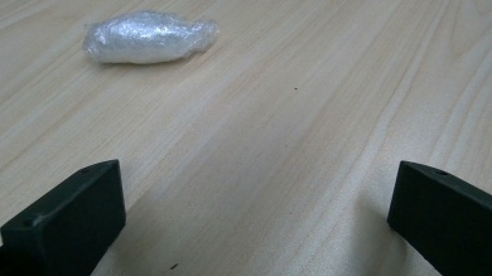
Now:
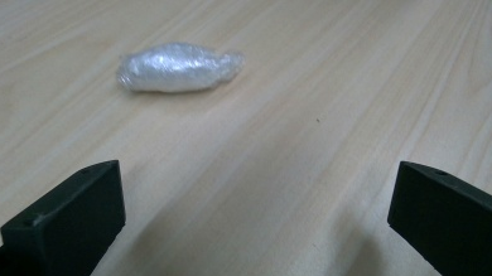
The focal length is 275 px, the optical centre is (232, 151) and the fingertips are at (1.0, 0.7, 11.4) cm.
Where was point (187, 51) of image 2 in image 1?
[156, 18]
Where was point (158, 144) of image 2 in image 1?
[128, 116]
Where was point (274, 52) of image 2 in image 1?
[251, 21]
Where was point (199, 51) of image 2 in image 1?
[170, 18]
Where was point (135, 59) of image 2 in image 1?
[101, 27]
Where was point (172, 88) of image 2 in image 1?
[143, 59]
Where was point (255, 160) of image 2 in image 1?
[230, 131]
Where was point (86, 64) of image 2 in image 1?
[53, 38]
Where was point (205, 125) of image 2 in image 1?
[178, 96]
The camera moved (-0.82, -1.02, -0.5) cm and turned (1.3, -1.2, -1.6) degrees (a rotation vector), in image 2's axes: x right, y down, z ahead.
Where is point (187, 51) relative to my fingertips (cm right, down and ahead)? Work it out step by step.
In image 1: (156, 18)
Lens distortion: small
With the camera's turn undone = (156, 18) rotated by (-1.3, 1.2, 1.6) degrees = (167, 24)
Parallax in y = 24 - 51 = -27 px
Pixels from centre = 24 - 151 = -127 px
Depth = (focal length × move down - pixels from centre × move ahead) / parallax = (275 × (-1.02) - (-127) × (-0.5)) / (-27) = (-280.5 - 63.5) / (-27) = -344 / (-27) = 12.7 cm
Right of the camera = (x - centre x) × depth / focal length = (187 - 232) × 12.7 / 275 = -2.1 cm
Down from the camera = (y - centre y) × depth / focal length = (51 - 151) × 12.7 / 275 = -4.6 cm
Offset = (right, down, depth) - fingertips = (-2.1, -4.6, 12.7) - (1.0, 0.7, 11.4) = (-3.1, -5.3, 1.3) cm
Between the fingers? no
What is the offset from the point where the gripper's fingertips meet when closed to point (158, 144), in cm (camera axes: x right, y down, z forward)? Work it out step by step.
In image 1: (128, 116)
Lens distortion: small
With the camera's turn undone = (128, 116) rotated by (-1.3, 1.2, 1.6) degrees = (136, 120)
Parallax in y = 120 - 144 = -24 px
Pixels from centre = 120 - 151 = -31 px
Depth = (focal length × move down - pixels from centre × move ahead) / parallax = (275 × (-1.02) - (-31) × (-0.5)) / (-24) = (-280.5 - 15.5) / (-24) = -296 / (-24) = 12.3 cm
Right of the camera = (x - centre x) × depth / focal length = (158 - 232) × 12.3 / 275 = -3.3 cm
Down from the camera = (y - centre y) × depth / focal length = (144 - 151) × 12.3 / 275 = -0.3 cm
Offset = (right, down, depth) - fingertips = (-3.3, -0.3, 12.3) - (1.0, 0.7, 11.4) = (-4.3, -1.0, 0.9) cm
Between the fingers? maybe
